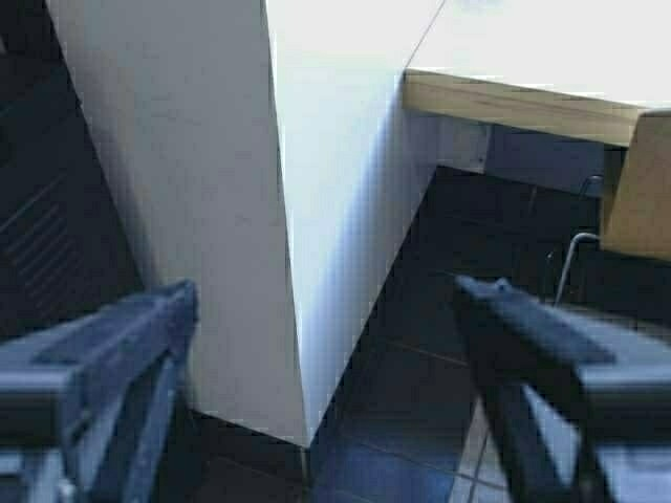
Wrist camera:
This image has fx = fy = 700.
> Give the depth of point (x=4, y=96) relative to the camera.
70.7 cm
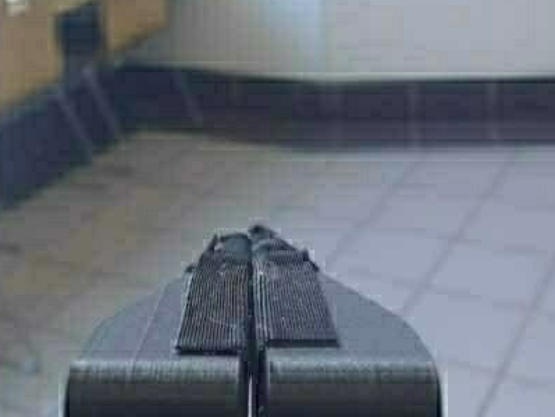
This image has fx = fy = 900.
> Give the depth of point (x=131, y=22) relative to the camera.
278.3 cm
